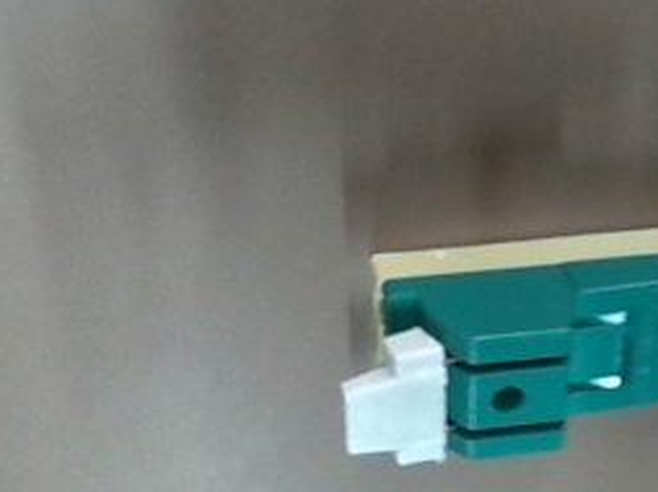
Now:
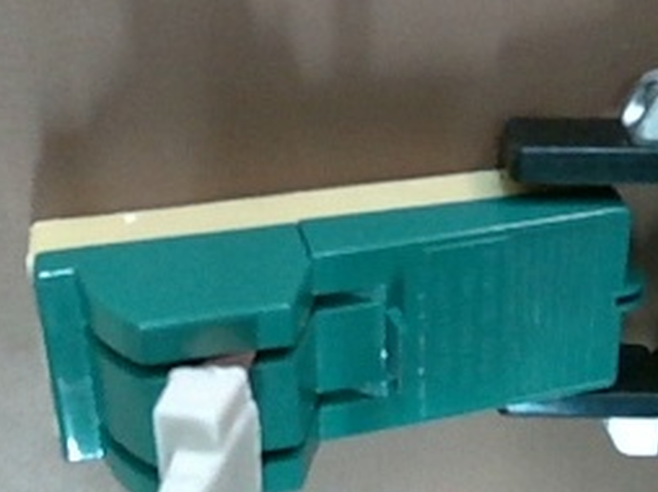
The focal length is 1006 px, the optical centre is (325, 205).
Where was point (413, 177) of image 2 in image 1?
[638, 229]
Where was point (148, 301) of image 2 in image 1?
[474, 320]
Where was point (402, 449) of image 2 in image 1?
[612, 421]
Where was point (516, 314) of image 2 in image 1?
out of view
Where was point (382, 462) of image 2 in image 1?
[596, 430]
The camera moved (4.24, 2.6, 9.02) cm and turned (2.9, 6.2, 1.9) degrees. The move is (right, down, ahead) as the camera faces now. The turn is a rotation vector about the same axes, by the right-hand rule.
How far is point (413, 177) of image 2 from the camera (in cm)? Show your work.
Match in image 1: (638, 229)
Lens distortion: small
Without the rotation = (638, 229) rotated by (-2.9, -6.2, -1.9) degrees = (524, 270)
Shift in x = 524 - 413 = 111 px
Pixels from centre = 524 - 325 = 199 px
Depth = (focal length × move right - pixels from centre × move ahead) / shift = (1006 × 4.24 - 199 × 9.02) / 111 = (4265.44 - 1794.98) / 111 = 2470.46 / 111 = 22.3 cm
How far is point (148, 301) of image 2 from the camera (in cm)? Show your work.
Match in image 1: (474, 320)
Lens distortion: small
Without the rotation = (474, 320) rotated by (-2.9, -6.2, -1.9) degrees = (369, 367)
Shift in x = 369 - 148 = 221 px
Pixels from centre = 369 - 325 = 44 px
Depth = (focal length × move right - pixels from centre × move ahead) / shift = (1006 × 4.24 - 44 × 9.02) / 221 = (4265.44 - 396.88) / 221 = 3868.56 / 221 = 17.5 cm
